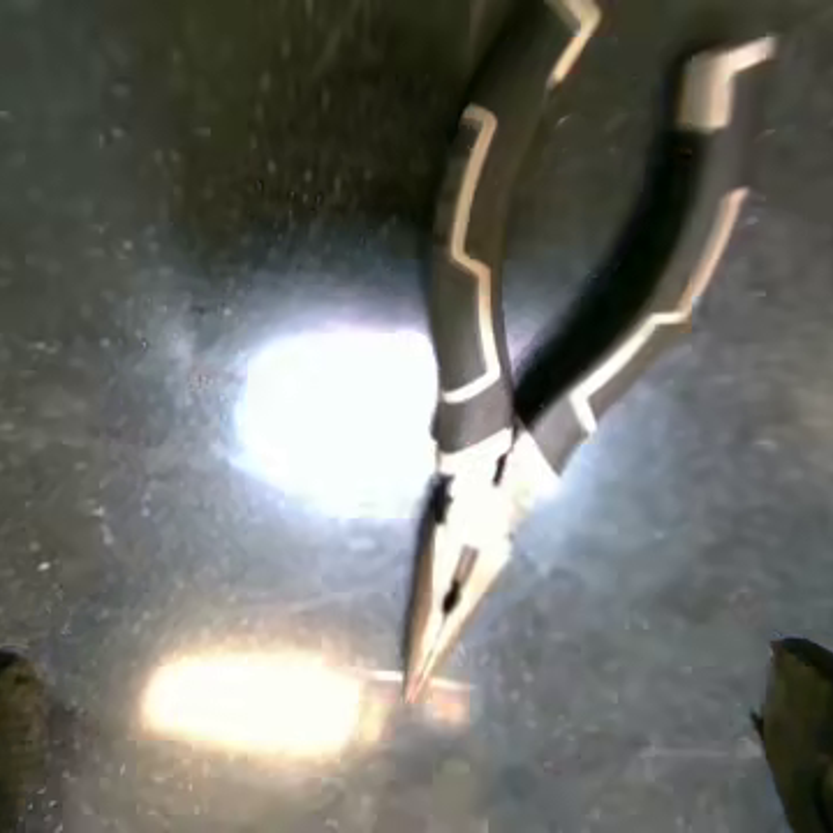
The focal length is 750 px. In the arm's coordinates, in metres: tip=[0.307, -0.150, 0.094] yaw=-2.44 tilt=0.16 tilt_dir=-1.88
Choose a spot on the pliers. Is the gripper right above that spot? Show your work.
Pliers: at (500, 396)
Going straight down, the gripper lands at: (353, 429)
Error right in the image ≈ 0.034 m
Error up in the image ≈ 0.008 m
Image right, in the arm's axes = (cos(yaw), sin(yaw)) = (cos(-2.44), sin(-2.44)) = (-0.764, -0.645)
Image up, in the arm's axes = (-sin(yaw), cos(yaw)) = (0.645, -0.764)
Move = error right × image right + error up × image up = 0.034 × (-0.764, -0.645) + 0.008 × (0.645, -0.764) = (-0.021, -0.028) m
Goal = tip + move = (0.307, -0.150) + (-0.021, -0.028) = (0.286, -0.178) m
Length of the move = √((-0.021)² + (-0.028)²) = 0.035 m
Lined up (within 0.02 m)? 0.035 ≥ 0.02, so no
